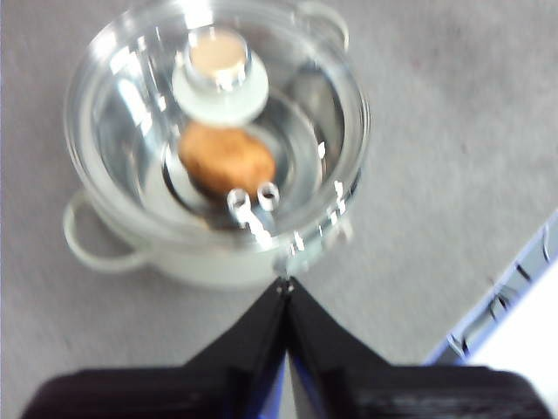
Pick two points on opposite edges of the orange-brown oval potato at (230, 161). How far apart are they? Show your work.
Real size ≈ 9.4 cm
Edge pixels: (179, 154), (275, 168)
Apparent size = sqrt((275 - 179)^2 + (168 - 154)^2) = 97 px
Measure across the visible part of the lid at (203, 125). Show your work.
Real size ≈ 24.0 cm
Edge pixels: (65, 125), (368, 125)
Apparent size = 368 - 65 = 303 px
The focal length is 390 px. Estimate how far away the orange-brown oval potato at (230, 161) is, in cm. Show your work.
Depth = focal length * real size / apparent size = 390 * 9.4 / 97 = 37.8 cm
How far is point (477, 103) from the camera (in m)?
0.520
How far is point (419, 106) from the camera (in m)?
0.512
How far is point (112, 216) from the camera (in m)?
0.291
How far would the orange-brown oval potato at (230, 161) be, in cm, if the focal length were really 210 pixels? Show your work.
Depth = focal length * real size / apparent size = 210 * 9.4 / 97 = 20.4 cm
